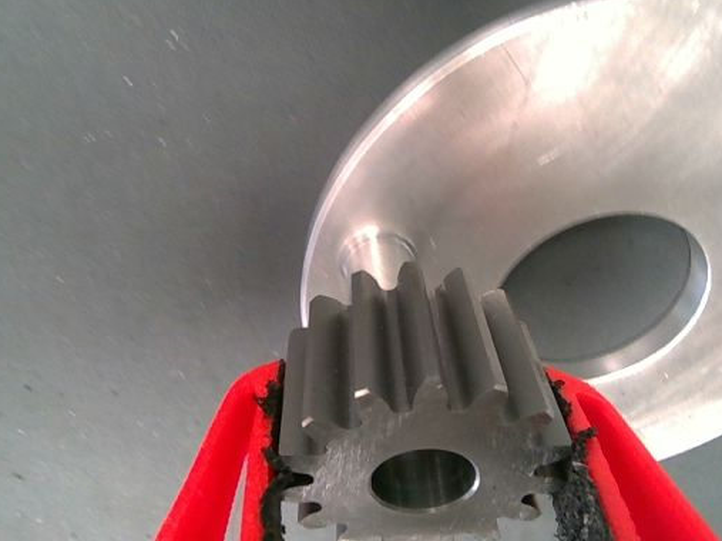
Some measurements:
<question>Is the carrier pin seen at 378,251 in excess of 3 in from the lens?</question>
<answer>yep</answer>
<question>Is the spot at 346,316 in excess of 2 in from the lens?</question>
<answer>yep</answer>
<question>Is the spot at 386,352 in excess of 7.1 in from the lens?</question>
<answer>nope</answer>
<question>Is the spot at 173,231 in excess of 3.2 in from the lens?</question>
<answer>yep</answer>
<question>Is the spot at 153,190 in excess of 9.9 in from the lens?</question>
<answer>nope</answer>
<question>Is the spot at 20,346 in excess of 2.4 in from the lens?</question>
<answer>yep</answer>
